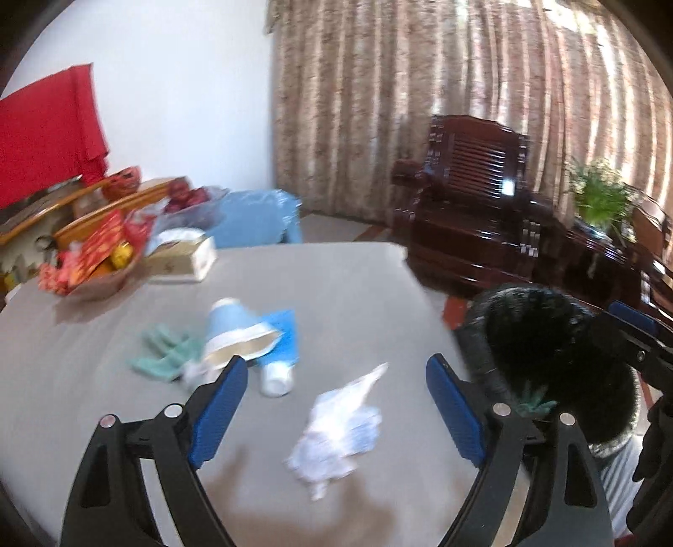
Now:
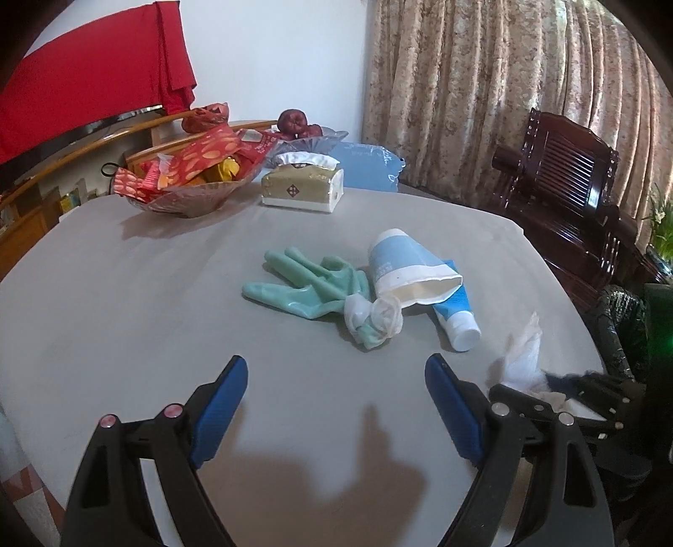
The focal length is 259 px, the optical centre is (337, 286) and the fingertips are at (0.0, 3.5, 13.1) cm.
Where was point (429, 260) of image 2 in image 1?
[244, 323]
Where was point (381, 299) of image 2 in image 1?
[205, 362]
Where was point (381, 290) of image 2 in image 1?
[204, 355]
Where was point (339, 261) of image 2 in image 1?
[187, 333]
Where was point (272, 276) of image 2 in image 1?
[147, 350]
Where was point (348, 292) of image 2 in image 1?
[187, 359]
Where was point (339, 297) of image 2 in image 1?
[182, 363]
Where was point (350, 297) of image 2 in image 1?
[186, 363]
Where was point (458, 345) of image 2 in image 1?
[269, 391]
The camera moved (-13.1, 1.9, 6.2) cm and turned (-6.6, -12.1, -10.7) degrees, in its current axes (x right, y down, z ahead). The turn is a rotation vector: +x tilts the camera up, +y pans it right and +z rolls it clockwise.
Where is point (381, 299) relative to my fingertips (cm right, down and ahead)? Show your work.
Same point in image 1: (205, 362)
Lens distortion: too large to triangulate
Depth by eye ≈ 19.8 cm
Right of the camera = (x − centre x) × depth / focal length = (381 − 337) × 19.8 / 259 = 3.4 cm
Down from the camera = (y − centre y) × depth / focal length = (299 − 286) × 19.8 / 259 = 1.0 cm
Offset = (right, down, depth) − fingertips = (3.4, 1.0, 19.8) − (0.0, 3.5, 13.1) = (3.4, -2.5, 6.7) cm
Is that point where the fingertips would close? no
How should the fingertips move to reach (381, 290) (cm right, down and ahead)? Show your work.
Same point in image 1: (204, 355)
Lens distortion: too large to triangulate
Depth by eye ≈ 20.3 cm
Right of the camera = (x − centre x) × depth / focal length = (381 − 337) × 20.3 / 259 = 3.4 cm
Down from the camera = (y − centre y) × depth / focal length = (290 − 286) × 20.3 / 259 = 0.3 cm
Offset = (right, down, depth) − fingertips = (3.4, 0.3, 20.3) − (0.0, 3.5, 13.1) = (3.4, -3.2, 7.2) cm
Is that point where the fingertips would close? no
